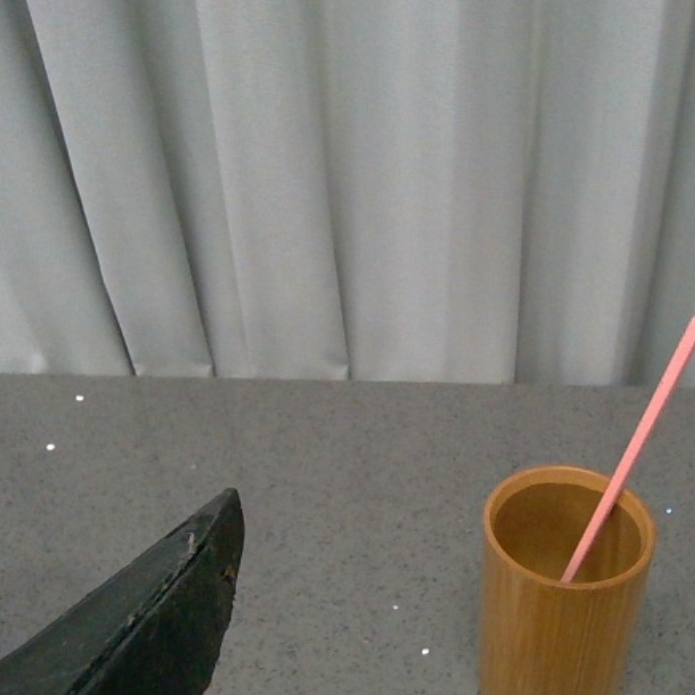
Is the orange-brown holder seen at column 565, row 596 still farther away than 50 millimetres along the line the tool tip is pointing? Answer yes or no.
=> yes
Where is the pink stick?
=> In the brown cup
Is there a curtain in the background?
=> Yes, a curtain hangs in the background.
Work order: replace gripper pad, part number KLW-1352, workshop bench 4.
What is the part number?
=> The part number is KLW-1352.
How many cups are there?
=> One cup
